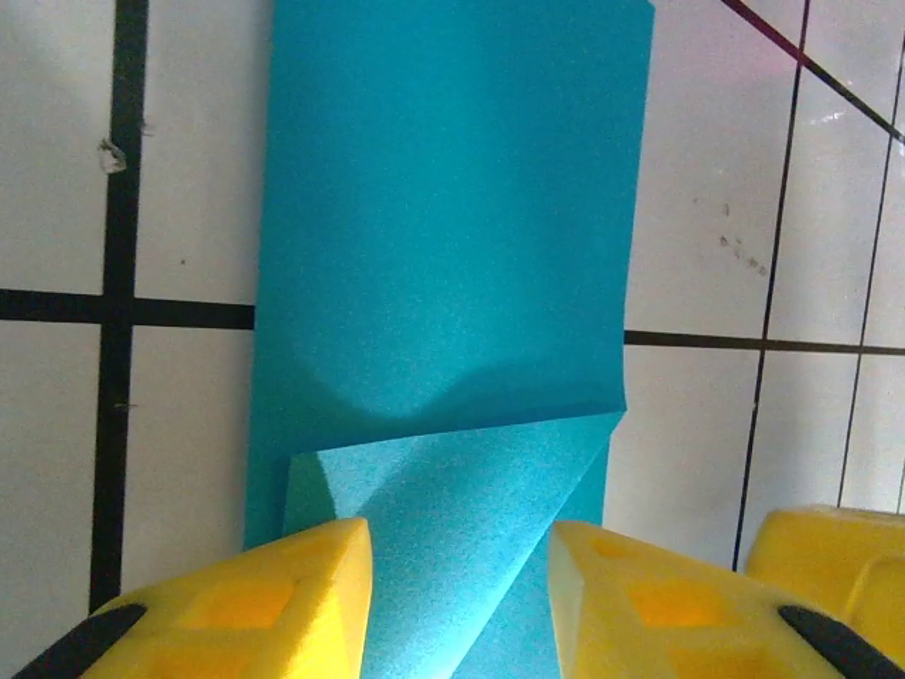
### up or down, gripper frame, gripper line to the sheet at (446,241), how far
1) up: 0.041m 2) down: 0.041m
1

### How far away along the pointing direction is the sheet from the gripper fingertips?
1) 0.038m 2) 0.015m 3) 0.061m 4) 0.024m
1

